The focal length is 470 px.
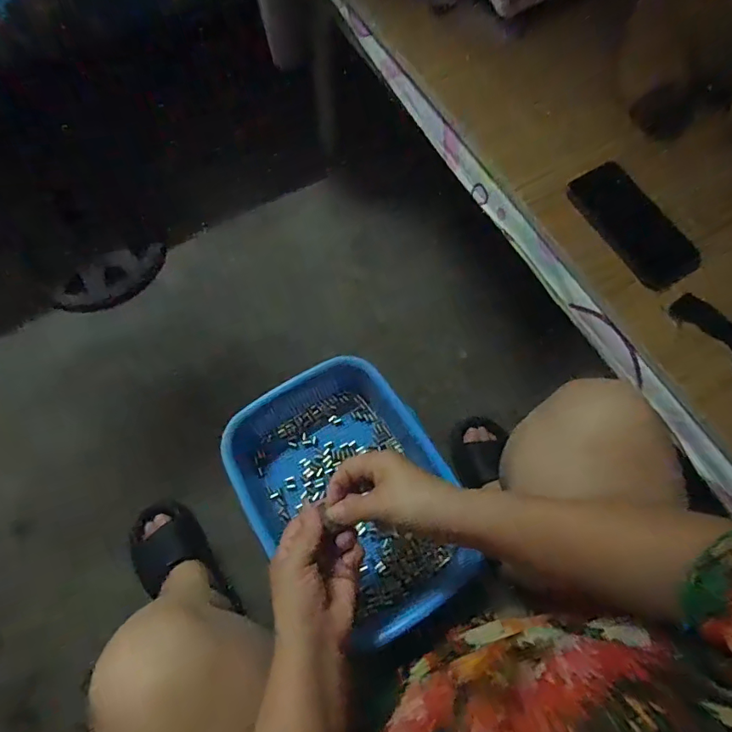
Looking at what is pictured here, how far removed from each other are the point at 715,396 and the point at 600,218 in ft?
0.793

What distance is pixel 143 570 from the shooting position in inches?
29.48

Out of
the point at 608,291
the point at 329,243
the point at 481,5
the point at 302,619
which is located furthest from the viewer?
the point at 329,243

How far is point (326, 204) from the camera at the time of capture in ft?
3.245

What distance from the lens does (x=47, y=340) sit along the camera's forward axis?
902 millimetres

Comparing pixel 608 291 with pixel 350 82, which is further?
pixel 350 82

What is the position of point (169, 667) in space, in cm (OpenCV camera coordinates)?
(-15.0, 22.9, 36.1)

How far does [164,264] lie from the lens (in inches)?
40.08

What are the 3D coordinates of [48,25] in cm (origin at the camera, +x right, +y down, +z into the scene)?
(-51.9, -55.8, 77.5)

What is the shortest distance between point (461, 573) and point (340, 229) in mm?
718

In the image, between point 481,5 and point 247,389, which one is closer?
point 481,5

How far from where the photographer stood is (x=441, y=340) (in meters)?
1.006

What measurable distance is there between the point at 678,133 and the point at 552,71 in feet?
0.683

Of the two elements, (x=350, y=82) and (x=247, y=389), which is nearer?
(x=350, y=82)

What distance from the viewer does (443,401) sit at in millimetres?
1032

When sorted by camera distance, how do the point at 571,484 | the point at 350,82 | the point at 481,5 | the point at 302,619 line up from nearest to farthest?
the point at 302,619
the point at 571,484
the point at 481,5
the point at 350,82

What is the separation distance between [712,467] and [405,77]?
61.8cm

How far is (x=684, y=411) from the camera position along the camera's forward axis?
49.5 cm

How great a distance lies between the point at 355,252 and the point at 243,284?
251 millimetres

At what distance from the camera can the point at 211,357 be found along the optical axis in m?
1.000

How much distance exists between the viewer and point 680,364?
53.4 cm

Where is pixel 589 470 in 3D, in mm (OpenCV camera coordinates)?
(198, 92, 418)

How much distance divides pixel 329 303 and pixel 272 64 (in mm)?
472
